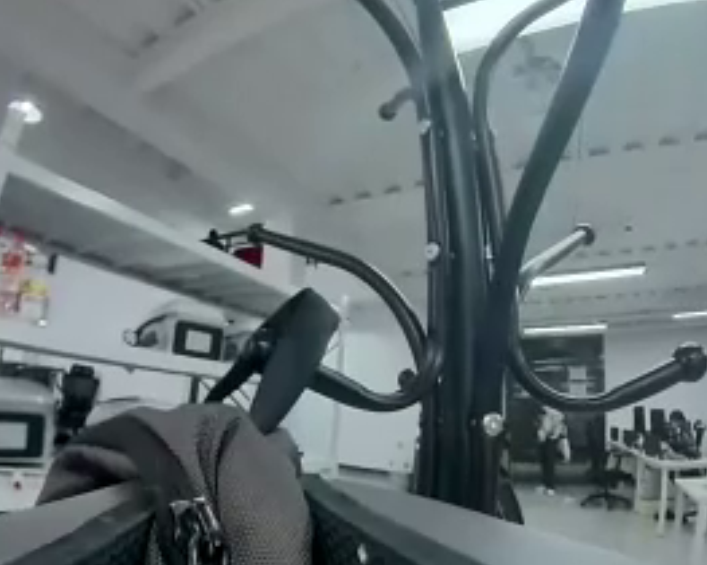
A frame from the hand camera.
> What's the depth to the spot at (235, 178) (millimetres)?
It's roughly 2311mm from the lens.
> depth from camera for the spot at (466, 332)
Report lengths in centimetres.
It's about 22.8cm away.
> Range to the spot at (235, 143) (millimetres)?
The spot at (235, 143) sits about 2304mm away.
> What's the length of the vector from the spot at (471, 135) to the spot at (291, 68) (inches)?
approx 74.1in
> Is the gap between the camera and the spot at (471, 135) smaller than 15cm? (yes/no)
no
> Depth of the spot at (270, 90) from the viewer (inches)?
Maybe 78.6in.
